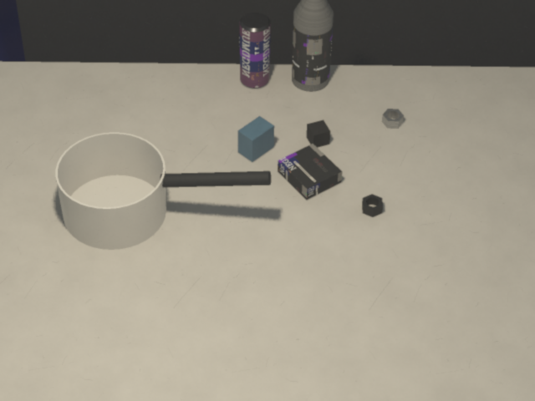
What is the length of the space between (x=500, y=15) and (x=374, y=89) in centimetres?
50.3

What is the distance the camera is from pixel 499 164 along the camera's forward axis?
7.113 feet

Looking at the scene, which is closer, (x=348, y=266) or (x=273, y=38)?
(x=348, y=266)

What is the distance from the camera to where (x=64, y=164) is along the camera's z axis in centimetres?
204.4

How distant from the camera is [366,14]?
2.662 meters

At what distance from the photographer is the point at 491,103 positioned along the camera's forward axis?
7.465 feet

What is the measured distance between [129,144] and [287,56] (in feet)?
2.442

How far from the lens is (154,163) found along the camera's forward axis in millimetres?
2072

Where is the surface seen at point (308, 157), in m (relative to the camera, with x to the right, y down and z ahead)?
(0.068, -0.071, 2.134)

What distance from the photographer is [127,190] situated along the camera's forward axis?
6.917ft

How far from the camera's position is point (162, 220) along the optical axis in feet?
6.750

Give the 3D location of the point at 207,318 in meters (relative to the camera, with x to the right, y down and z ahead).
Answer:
(-0.089, 0.176, 1.928)

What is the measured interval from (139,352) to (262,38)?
2.052ft

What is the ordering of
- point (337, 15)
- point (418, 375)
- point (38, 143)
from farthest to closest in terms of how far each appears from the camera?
point (337, 15)
point (38, 143)
point (418, 375)

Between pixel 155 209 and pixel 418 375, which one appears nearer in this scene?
pixel 418 375

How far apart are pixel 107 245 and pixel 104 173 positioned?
6.28 inches

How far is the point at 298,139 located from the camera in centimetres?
220.4
